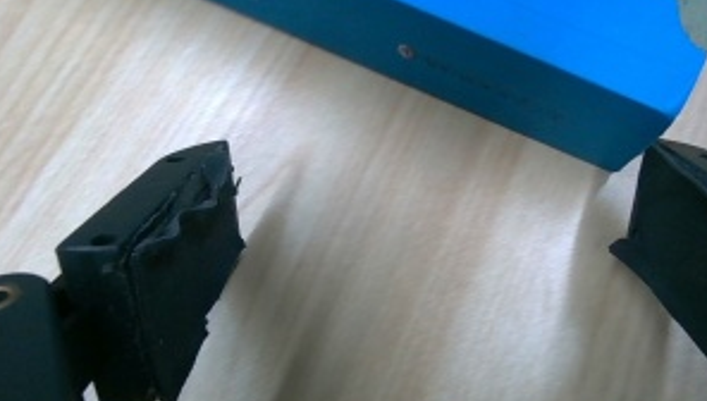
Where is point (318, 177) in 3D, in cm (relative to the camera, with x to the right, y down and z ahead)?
(-0.7, -0.5, 11.0)

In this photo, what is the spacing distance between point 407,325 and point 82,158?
79 mm

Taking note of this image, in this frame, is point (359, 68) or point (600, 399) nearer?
point (600, 399)

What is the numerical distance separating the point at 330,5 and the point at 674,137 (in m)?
0.08

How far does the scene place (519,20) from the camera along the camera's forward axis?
9.0 cm

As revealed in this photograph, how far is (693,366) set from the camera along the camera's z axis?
9.1 centimetres

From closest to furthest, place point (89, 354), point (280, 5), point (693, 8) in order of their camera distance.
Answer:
1. point (89, 354)
2. point (693, 8)
3. point (280, 5)

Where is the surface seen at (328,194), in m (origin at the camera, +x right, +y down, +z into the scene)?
(-0.005, -0.001, 0.109)

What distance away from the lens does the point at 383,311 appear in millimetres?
100

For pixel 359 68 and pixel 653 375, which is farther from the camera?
pixel 359 68

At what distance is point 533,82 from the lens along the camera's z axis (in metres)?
0.09

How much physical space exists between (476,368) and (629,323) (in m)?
0.03

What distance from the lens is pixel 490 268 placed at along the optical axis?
3.97 inches

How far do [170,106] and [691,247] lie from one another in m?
0.11

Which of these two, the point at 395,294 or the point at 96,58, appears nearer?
the point at 395,294

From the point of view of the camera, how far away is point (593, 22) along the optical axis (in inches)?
3.51

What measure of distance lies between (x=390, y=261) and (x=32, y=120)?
8.7cm

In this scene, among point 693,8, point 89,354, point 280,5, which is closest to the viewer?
point 89,354

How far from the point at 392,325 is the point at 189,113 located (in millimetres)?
64

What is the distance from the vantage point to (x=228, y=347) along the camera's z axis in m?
0.10

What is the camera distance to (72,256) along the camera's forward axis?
0.212ft

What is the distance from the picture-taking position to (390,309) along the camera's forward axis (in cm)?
10.0

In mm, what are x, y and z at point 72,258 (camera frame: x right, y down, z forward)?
(-33, 7, 65)
